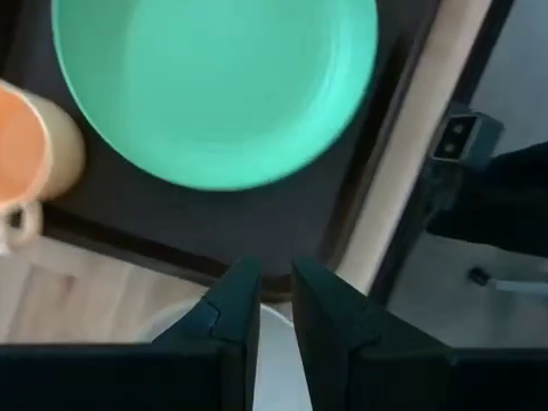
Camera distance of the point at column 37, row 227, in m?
0.28 meters
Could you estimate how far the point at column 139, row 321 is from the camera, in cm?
34 centimeters
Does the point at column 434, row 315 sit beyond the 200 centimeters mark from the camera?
No
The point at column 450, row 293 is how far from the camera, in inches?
55 inches
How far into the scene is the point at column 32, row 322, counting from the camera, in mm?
326 millimeters
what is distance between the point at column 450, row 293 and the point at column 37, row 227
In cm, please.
142 centimeters
